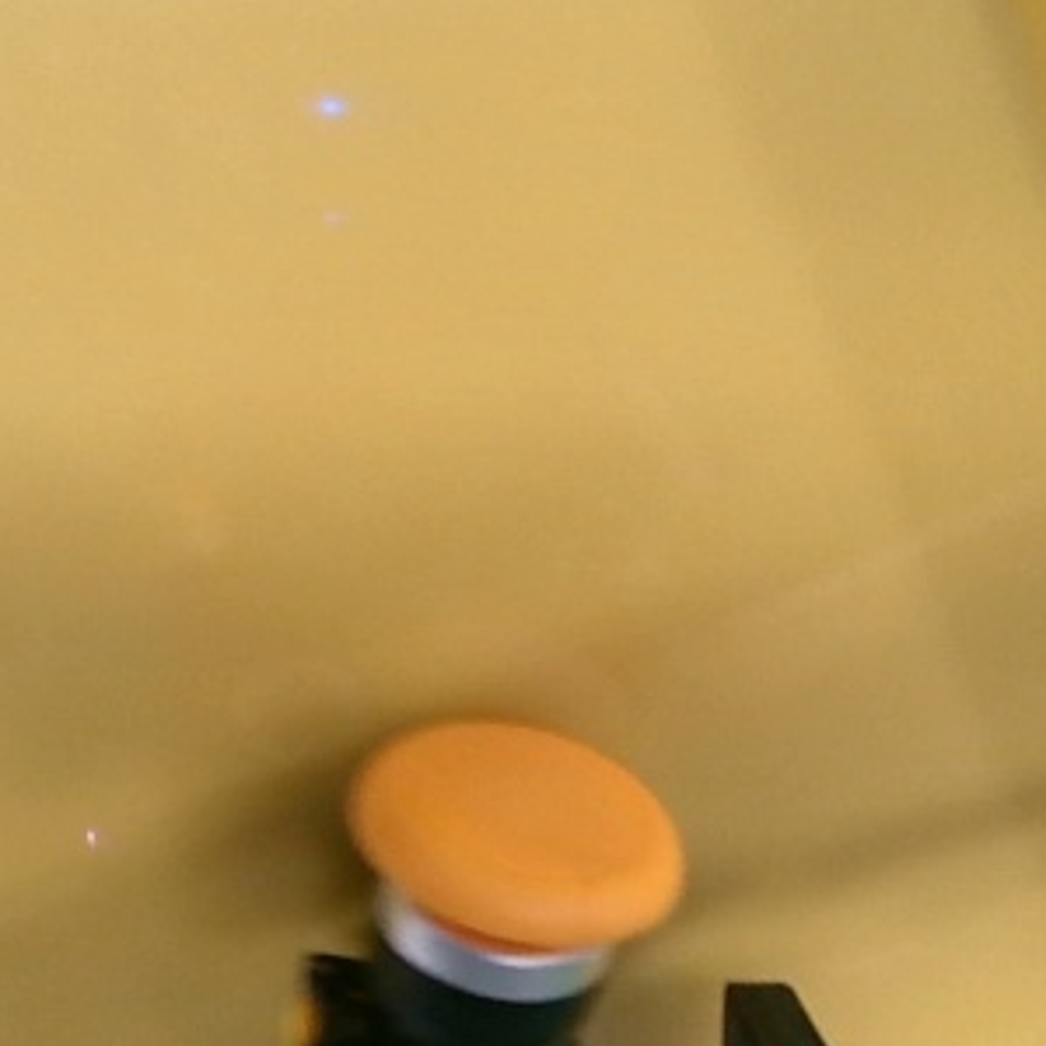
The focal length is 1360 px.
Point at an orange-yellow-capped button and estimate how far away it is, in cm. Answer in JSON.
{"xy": [523, 837], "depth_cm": 15.3}
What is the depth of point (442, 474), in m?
0.163
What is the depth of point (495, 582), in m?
0.168
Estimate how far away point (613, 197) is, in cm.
15.2
